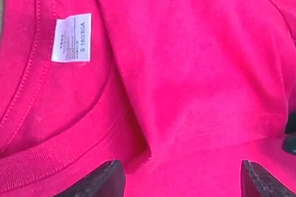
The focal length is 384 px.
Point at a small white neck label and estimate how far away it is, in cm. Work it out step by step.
Position in the image: (70, 38)
Opposite edges: (71, 62), (72, 16)
Size in pixels = √((72 − 71)² + (62 − 16)²) = 46 px
Real size ≈ 2.4 cm
Distance = focal length × real size ÷ size in pixels = 384 × 2.4 ÷ 46 = 20.0 cm
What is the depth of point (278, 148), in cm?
35.2
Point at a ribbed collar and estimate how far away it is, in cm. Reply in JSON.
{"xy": [28, 93], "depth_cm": 21.1}
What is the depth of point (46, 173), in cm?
21.8
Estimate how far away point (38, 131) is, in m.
0.216
